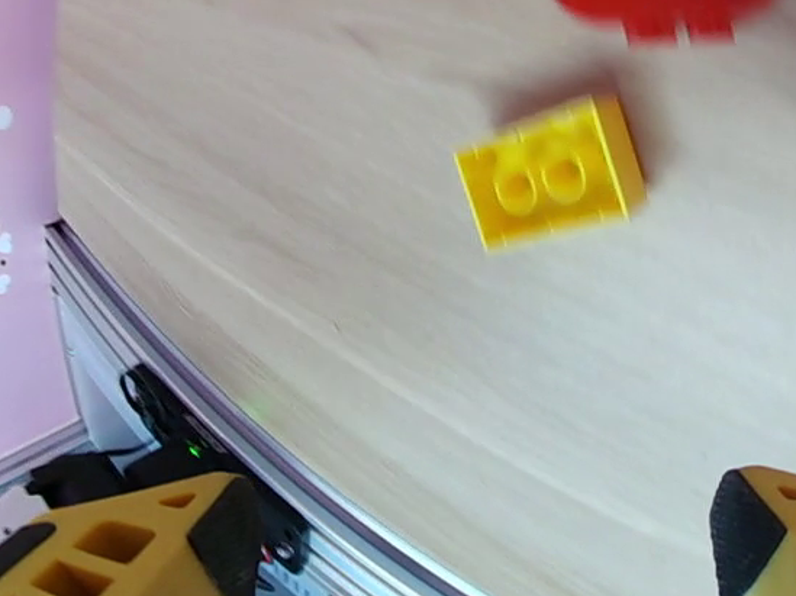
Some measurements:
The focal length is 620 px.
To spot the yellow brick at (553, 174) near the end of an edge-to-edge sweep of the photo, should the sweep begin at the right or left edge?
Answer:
left
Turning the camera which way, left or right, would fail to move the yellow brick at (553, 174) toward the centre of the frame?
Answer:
left
